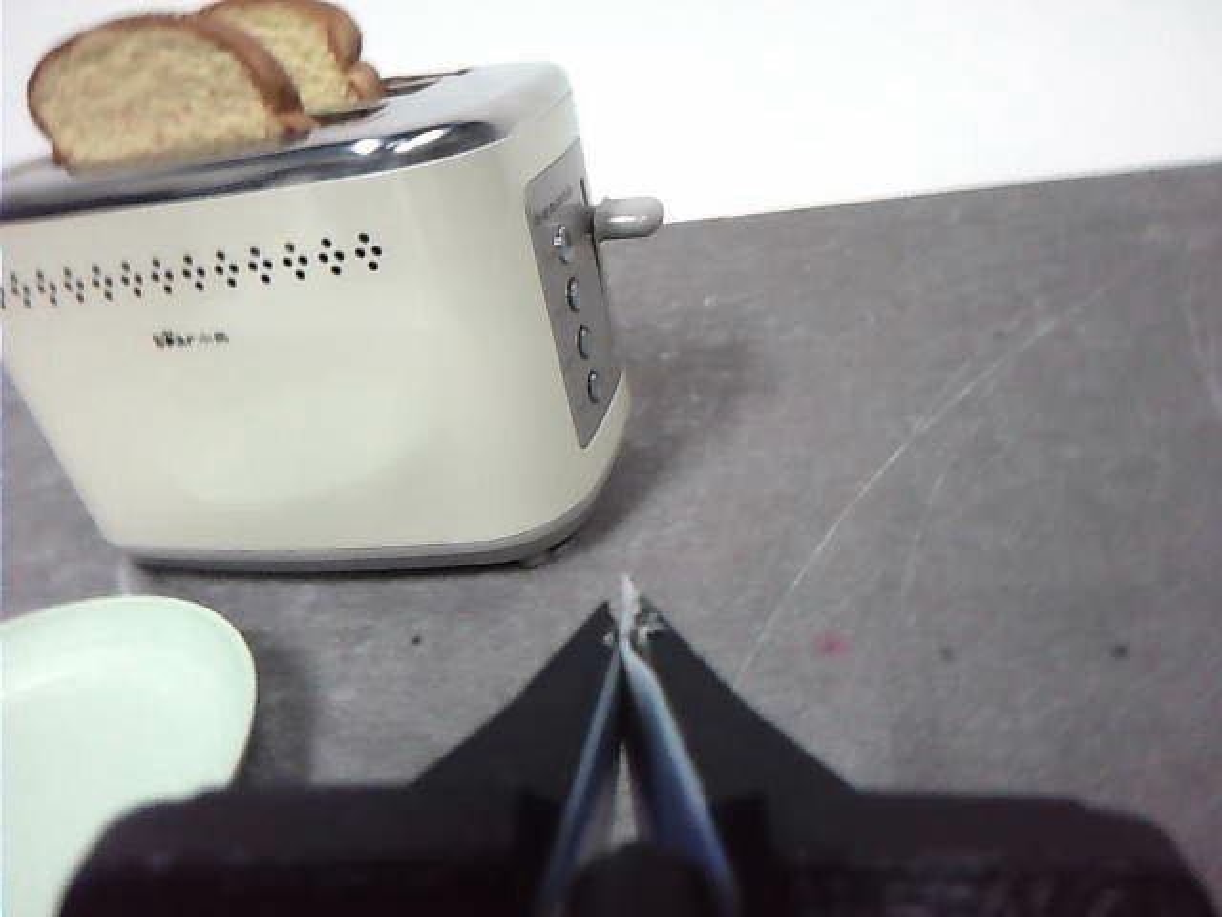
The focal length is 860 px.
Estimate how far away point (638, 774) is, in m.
0.111
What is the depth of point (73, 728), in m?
0.319
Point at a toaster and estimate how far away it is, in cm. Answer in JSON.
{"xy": [304, 344], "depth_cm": 31.1}
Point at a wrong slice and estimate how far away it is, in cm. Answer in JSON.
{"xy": [304, 41], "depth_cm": 35.6}
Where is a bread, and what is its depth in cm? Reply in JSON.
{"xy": [144, 88], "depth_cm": 30.5}
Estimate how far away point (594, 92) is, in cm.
72.2
